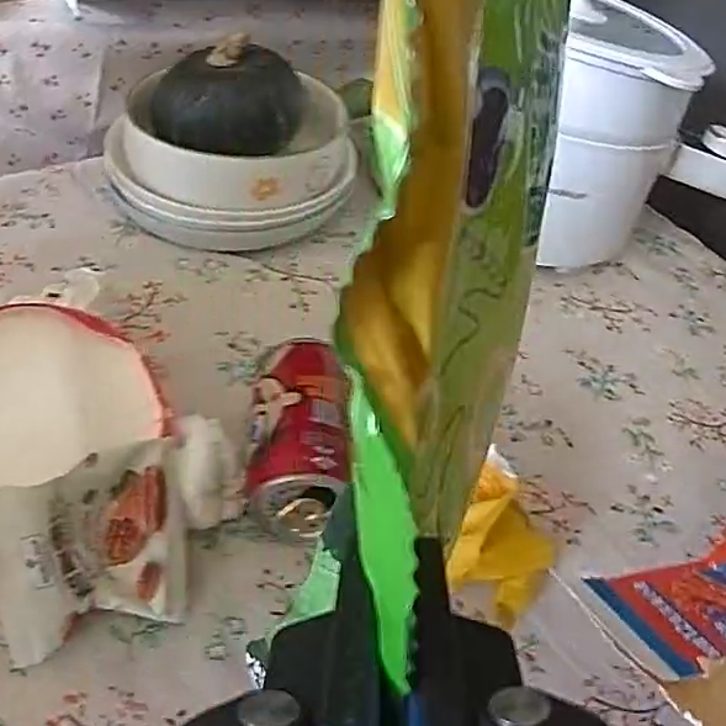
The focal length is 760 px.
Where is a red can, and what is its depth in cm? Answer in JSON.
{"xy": [296, 476], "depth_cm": 30.2}
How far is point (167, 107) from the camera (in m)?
0.439
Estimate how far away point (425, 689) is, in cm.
7.7
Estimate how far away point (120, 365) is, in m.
0.332
